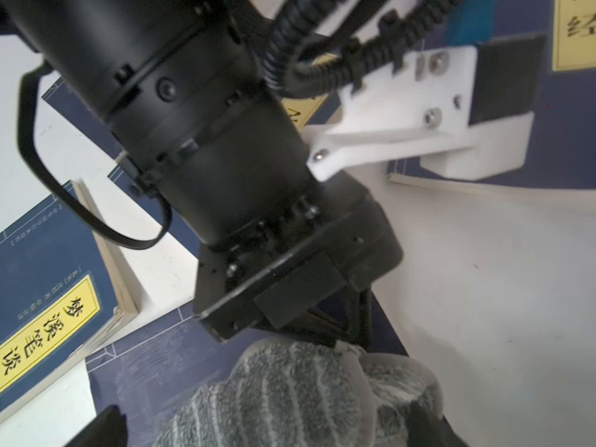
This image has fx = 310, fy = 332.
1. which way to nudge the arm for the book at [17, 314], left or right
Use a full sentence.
In the photo, the book at [17, 314] is found to the left of the gripper.
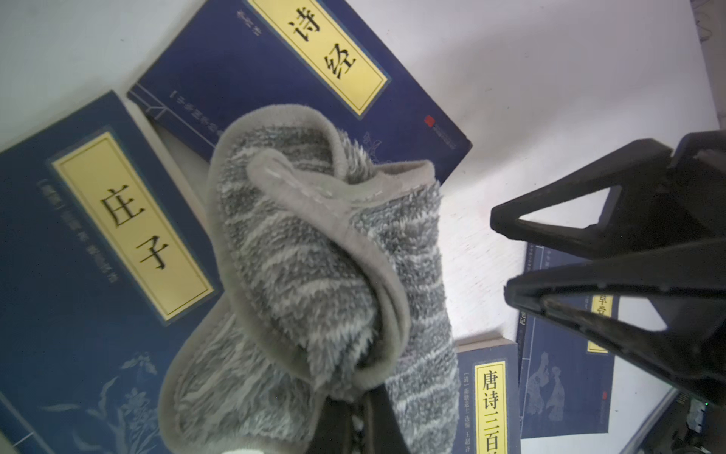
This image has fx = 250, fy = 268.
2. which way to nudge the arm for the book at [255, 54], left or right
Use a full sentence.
In the photo, the book at [255, 54] is found to the left of the gripper.
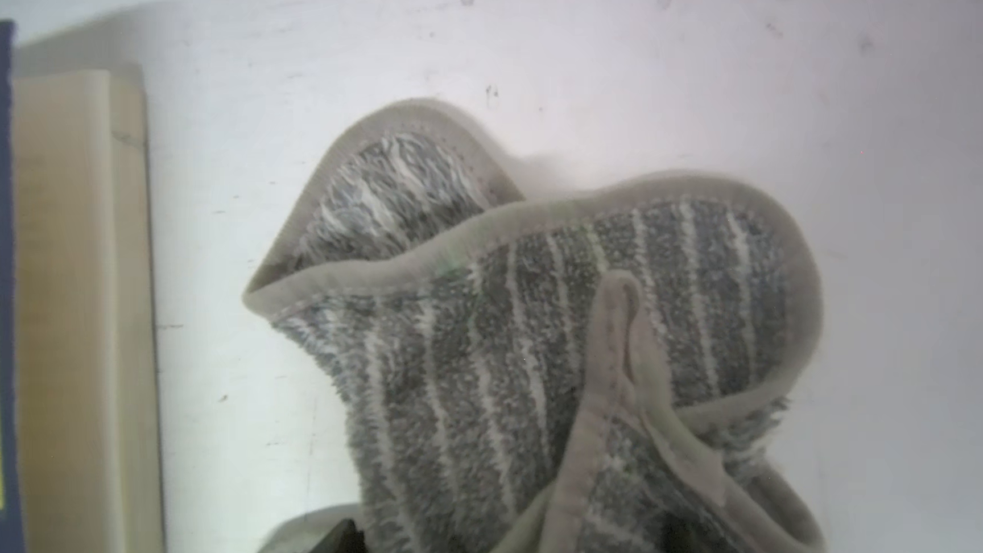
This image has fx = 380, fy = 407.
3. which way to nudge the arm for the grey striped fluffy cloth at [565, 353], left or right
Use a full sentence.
In the photo, the grey striped fluffy cloth at [565, 353] is found to the right of the gripper.
